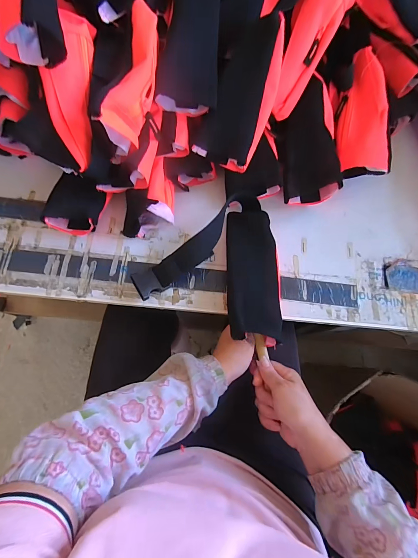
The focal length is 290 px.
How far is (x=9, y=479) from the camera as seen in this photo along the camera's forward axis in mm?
246

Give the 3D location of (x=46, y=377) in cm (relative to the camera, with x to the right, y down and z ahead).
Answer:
(-63.6, 38.2, 112.1)

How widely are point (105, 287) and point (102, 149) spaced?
21.7cm

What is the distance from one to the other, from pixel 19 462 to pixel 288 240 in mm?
464

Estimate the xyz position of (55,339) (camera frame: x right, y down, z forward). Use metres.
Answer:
(-0.619, 0.240, 1.145)

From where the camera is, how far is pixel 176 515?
241 millimetres

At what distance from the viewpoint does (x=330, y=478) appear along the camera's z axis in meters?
0.343

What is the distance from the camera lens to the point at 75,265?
1.576 ft

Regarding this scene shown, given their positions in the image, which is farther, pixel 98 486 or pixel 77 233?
pixel 77 233

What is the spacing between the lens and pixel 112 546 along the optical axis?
20.0 centimetres

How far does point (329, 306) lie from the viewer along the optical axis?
487mm

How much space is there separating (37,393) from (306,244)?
3.712ft

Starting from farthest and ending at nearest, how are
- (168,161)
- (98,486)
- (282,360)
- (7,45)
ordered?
(282,360) > (168,161) > (7,45) > (98,486)

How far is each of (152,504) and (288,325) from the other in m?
0.379

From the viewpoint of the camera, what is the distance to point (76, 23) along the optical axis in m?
0.389

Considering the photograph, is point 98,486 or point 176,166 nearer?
point 98,486

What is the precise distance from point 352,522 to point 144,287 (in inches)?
14.90

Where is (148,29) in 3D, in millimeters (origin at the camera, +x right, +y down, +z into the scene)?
(-85, -351, 389)

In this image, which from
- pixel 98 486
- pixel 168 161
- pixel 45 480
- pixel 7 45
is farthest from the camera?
pixel 168 161

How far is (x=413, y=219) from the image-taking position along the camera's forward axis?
1.751 ft

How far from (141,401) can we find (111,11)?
0.547 metres

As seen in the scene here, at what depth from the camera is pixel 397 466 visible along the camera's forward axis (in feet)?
3.102

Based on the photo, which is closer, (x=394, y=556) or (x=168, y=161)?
(x=394, y=556)
